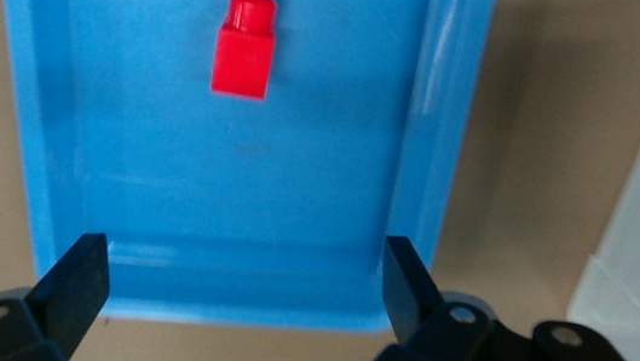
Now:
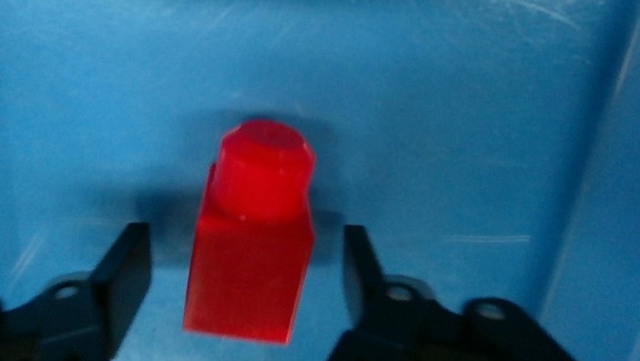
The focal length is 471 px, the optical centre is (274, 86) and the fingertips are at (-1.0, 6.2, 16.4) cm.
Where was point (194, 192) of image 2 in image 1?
[215, 32]
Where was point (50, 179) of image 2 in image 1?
[141, 26]
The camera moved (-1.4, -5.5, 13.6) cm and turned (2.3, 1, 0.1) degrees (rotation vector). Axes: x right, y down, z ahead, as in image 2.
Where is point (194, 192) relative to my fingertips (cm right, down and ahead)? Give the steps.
Match in image 1: (215, 32)
Lens distortion: small
With the camera's turn undone = (215, 32) rotated by (-2.3, -1, -0.1) degrees = (207, 51)
Shift in y = 51 − 192 = -141 px
Pixels from centre = 51 − 86 = -35 px
Depth = (focal length × move down − pixels from centre × move ahead) ÷ shift = (471 × (-5.5) − (-35) × 13.6) ÷ (-141) = (-2590.5 − (-476)) ÷ (-141) = -2114.5 ÷ (-141) = 15.0 cm
Right of the camera = (x − centre x) × depth ÷ focal length = (194 − 274) × 15.0 ÷ 471 = -2.5 cm
Down from the camera = (y − centre y) × depth ÷ focal length = (192 − 86) × 15.0 ÷ 471 = 3.4 cm
From the fingertips = (right, down, depth) − fingertips = (-2.5, 3.4, 15.0) − (-1.0, 6.2, 16.4) = (-1.5, -2.8, -1.4) cm
Is that point where the fingertips would close? no
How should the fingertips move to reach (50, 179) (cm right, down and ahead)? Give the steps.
Match in image 1: (141, 26)
Lens distortion: small
With the camera's turn undone = (141, 26) rotated by (-2.3, -1, -0.1) degrees = (133, 45)
Shift in y = 45 − 179 = -134 px
Pixels from centre = 45 − 86 = -41 px
Depth = (focal length × move down − pixels from centre × move ahead) ÷ shift = (471 × (-5.5) − (-41) × 13.6) ÷ (-134) = (-2590.5 − (-557.6)) ÷ (-134) = -2032.9 ÷ (-134) = 15.2 cm
Right of the camera = (x − centre x) × depth ÷ focal length = (50 − 274) × 15.2 ÷ 471 = -7.2 cm
Down from the camera = (y − centre y) × depth ÷ focal length = (179 − 86) × 15.2 ÷ 471 = 3.0 cm
From the fingertips = (right, down, depth) − fingertips = (-7.2, 3.0, 15.2) − (-1.0, 6.2, 16.4) = (-6.2, -3.2, -1.2) cm
Is that point where the fingertips would close? no
